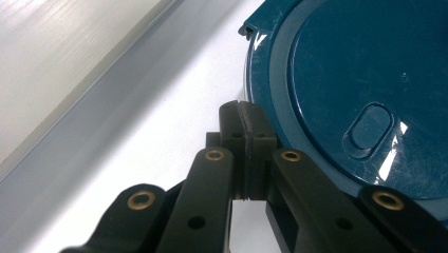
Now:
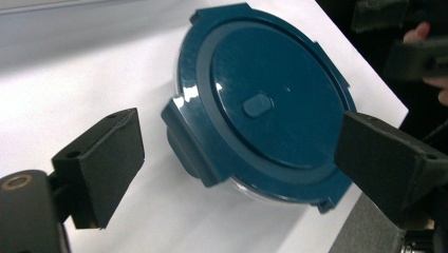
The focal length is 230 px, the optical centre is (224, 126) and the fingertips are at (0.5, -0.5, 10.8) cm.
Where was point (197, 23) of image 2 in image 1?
[255, 37]
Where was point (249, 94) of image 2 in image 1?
[356, 114]
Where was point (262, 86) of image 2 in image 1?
[371, 91]
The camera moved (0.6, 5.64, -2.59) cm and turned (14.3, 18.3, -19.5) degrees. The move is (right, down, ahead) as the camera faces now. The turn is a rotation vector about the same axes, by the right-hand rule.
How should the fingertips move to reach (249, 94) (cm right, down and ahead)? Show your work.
Same point in image 1: (356, 114)
Lens distortion: small
With the camera's turn undone = (356, 114) rotated by (-14.3, -18.3, 19.5) degrees = (262, 199)
Disparity in y = 199 - 94 = 105 px
Pixels from centre = 199 - 126 = 73 px
Depth = (focal length * move down - pixels from centre * move ahead) / disparity = (230 * 5.64 - 73 * (-2.59)) / 105 = (1297.2 - (-189.07)) / 105 = 1486.27 / 105 = 14.2 cm
Right of the camera = (x - centre x) * depth / focal length = (249 - 224) * 14.2 / 230 = 1.5 cm
Down from the camera = (y - centre y) * depth / focal length = (94 - 126) * 14.2 / 230 = -2.0 cm
From the fingertips = (right, down, depth) - fingertips = (1.5, -2.0, 14.2) - (0.5, -0.5, 10.8) = (1.0, -1.5, 3.4) cm
Is that point where the fingertips would close? no
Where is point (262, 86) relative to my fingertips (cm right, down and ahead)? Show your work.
Same point in image 1: (371, 91)
Lens distortion: small
With the camera's turn undone = (371, 91) rotated by (-14.3, -18.3, 19.5) degrees = (279, 183)
Disparity in y = 183 - 86 = 97 px
Pixels from centre = 183 - 126 = 57 px
Depth = (focal length * move down - pixels from centre * move ahead) / disparity = (230 * 5.64 - 57 * (-2.59)) / 97 = (1297.2 - (-147.63)) / 97 = 1444.83 / 97 = 14.9 cm
Right of the camera = (x - centre x) * depth / focal length = (262 - 224) * 14.9 / 230 = 2.5 cm
Down from the camera = (y - centre y) * depth / focal length = (86 - 126) * 14.9 / 230 = -2.6 cm
From the fingertips = (right, down, depth) - fingertips = (2.5, -2.6, 14.9) - (0.5, -0.5, 10.8) = (2.0, -2.1, 4.1) cm
Is that point where the fingertips would close? no
